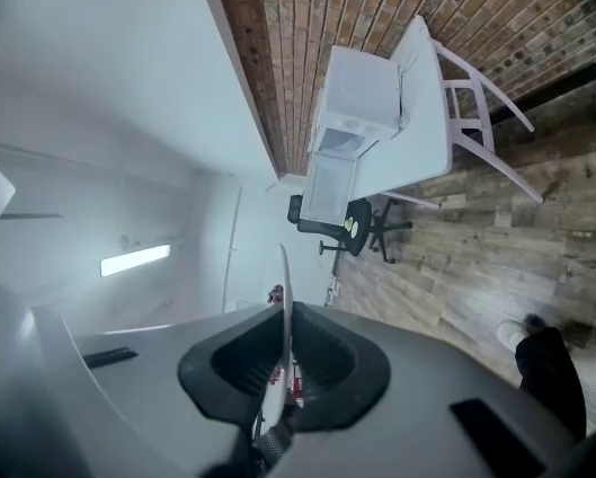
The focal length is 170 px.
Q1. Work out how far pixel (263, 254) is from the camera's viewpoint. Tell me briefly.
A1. Looks like 3.37 metres.

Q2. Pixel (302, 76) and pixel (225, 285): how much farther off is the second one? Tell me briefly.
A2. The gap is 2.80 metres.

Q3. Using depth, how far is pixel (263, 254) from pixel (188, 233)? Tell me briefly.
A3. Approximately 1.72 metres.

